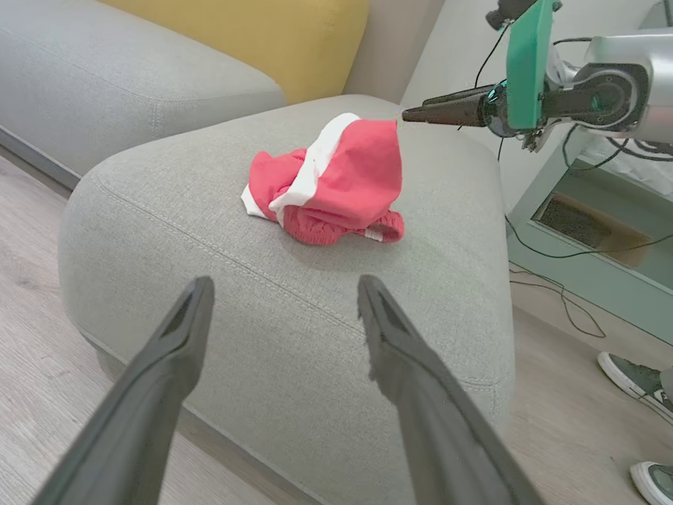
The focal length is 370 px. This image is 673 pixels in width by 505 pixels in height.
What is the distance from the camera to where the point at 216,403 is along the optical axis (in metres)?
0.411

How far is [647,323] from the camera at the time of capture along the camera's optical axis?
4.495ft

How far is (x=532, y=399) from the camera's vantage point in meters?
0.885

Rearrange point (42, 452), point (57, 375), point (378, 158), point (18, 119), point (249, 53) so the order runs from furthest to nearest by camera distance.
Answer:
point (249, 53) → point (18, 119) → point (57, 375) → point (42, 452) → point (378, 158)

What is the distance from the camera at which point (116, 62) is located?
0.678 meters

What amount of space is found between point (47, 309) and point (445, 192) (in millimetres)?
722

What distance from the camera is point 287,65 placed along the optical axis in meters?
1.057

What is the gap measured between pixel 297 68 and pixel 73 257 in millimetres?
870

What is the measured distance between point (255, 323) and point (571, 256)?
1.355m

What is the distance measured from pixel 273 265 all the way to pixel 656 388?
1.157 metres

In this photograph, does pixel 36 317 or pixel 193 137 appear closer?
pixel 193 137

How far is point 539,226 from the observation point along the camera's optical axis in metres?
1.358

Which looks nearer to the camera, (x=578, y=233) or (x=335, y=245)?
(x=335, y=245)

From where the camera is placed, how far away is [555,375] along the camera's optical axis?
990mm

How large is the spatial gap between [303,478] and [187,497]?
0.184 meters

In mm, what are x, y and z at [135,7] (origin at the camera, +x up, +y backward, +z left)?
(860, -1159, 699)

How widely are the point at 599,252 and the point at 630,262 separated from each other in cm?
11.5

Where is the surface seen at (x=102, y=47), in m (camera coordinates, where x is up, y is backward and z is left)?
(0.441, -0.706, 0.501)

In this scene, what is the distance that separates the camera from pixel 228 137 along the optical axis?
528 mm

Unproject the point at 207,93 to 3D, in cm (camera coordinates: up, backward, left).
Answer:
(33.7, -73.3, 27.3)

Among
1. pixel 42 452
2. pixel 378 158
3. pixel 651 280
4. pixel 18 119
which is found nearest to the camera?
pixel 378 158

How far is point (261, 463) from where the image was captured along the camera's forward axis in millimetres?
437

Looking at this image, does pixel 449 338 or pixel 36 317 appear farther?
pixel 36 317
